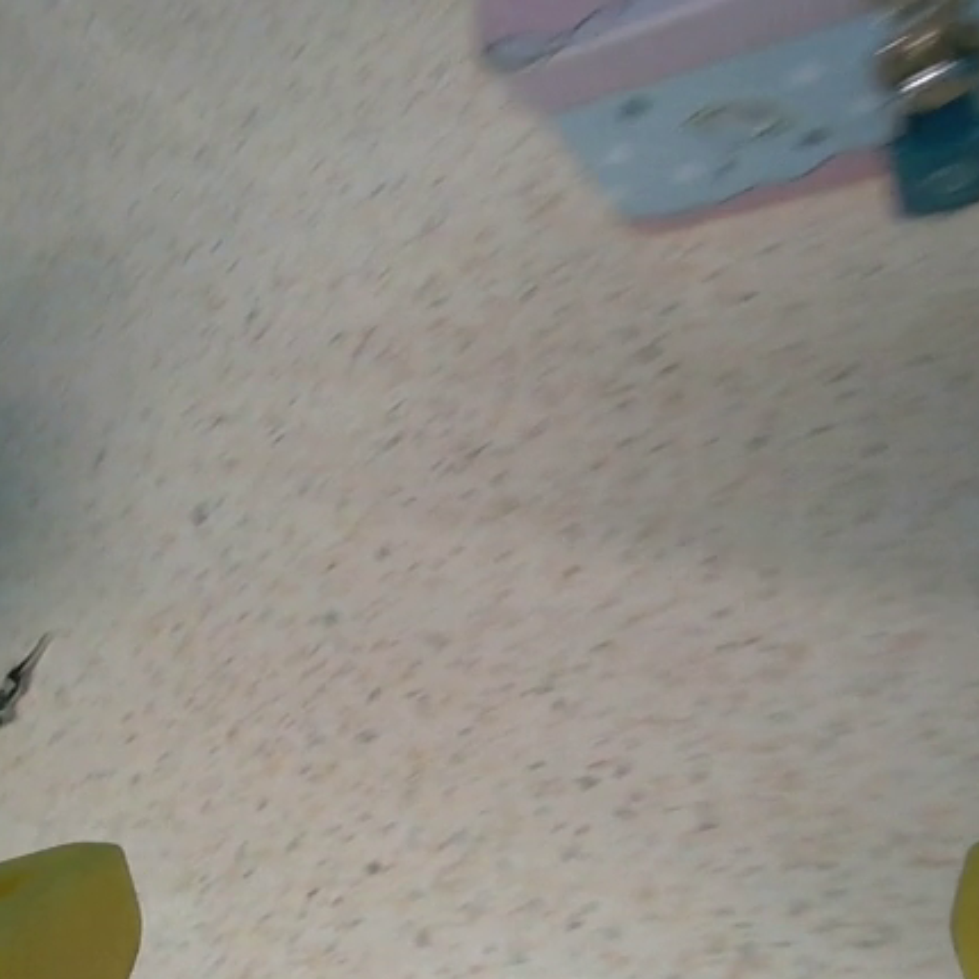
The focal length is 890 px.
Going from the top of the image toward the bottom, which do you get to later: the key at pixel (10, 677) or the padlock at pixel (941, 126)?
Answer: the key
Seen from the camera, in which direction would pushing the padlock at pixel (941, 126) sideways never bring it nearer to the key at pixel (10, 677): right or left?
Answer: right
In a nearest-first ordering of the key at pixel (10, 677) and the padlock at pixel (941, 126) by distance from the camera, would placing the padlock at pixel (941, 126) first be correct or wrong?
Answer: correct
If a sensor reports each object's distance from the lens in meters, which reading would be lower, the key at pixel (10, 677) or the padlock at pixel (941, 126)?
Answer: the padlock
